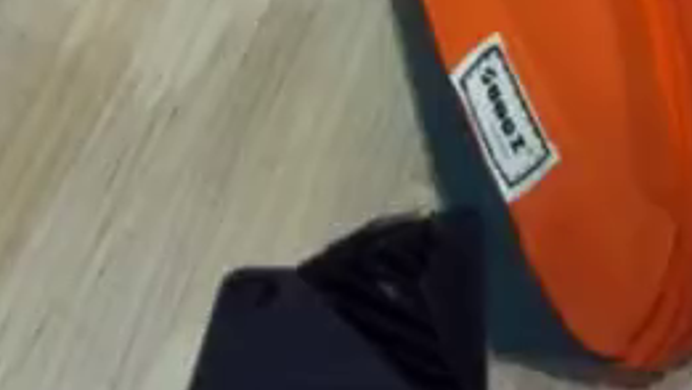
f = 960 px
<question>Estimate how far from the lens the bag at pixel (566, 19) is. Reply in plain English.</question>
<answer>21.0 centimetres, roughly.</answer>
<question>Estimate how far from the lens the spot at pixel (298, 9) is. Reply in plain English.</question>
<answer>30.0 centimetres, roughly.</answer>
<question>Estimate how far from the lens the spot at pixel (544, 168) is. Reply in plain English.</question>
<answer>22.2 centimetres, roughly.</answer>
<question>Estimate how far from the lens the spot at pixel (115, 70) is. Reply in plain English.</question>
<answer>29.6 centimetres, roughly.</answer>
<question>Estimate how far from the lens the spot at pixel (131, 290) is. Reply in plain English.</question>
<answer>26.6 centimetres, roughly.</answer>
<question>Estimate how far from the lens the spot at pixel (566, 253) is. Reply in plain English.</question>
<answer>21.6 centimetres, roughly.</answer>
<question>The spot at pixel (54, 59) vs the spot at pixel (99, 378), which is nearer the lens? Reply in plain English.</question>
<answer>The spot at pixel (99, 378) is closest.</answer>
